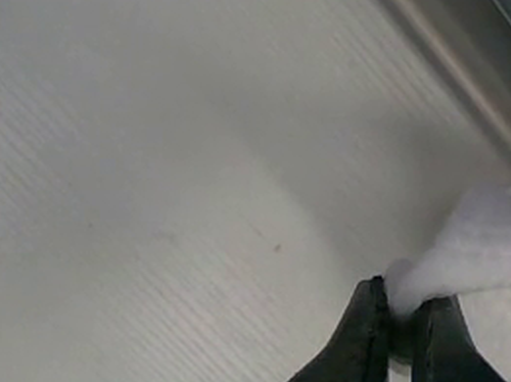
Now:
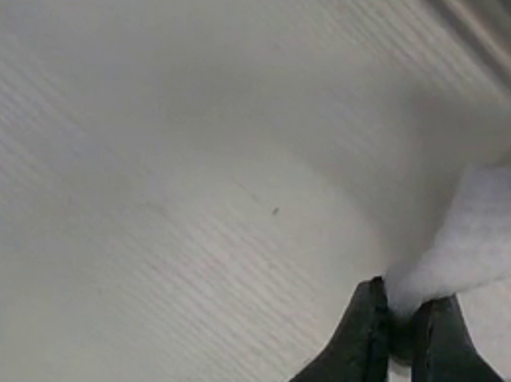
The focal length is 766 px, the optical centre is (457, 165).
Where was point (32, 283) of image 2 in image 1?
[45, 299]
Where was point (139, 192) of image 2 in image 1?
[154, 221]
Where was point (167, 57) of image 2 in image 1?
[191, 99]
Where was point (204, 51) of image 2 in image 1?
[226, 96]
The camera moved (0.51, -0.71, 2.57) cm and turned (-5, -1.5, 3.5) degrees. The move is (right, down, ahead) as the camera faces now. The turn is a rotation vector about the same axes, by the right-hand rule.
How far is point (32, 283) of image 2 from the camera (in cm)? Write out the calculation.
In image 1: (45, 299)
Lens distortion: small
Corrected for the turn = (45, 299) rotated by (5, 1.5, -3.5) degrees = (82, 253)
Parallax in x = 82 - 32 = 50 px
Pixels from centre = 82 - 457 = -375 px
Depth = (focal length · move right - pixels from centre · move ahead) / parallax = (766 · 0.51 - (-375) · 2.57) / 50 = (390.66 - (-963.75)) / 50 = 1354.41 / 50 = 27.1 cm
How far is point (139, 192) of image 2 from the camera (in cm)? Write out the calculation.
In image 1: (154, 221)
Lens distortion: small
Corrected for the turn = (154, 221) rotated by (5, 1.5, -3.5) degrees = (180, 171)
Parallax in x = 180 - 139 = 41 px
Pixels from centre = 180 - 457 = -277 px
Depth = (focal length · move right - pixels from centre · move ahead) / parallax = (766 · 0.51 - (-277) · 2.57) / 41 = (390.66 - (-711.89)) / 41 = 1102.55 / 41 = 26.9 cm
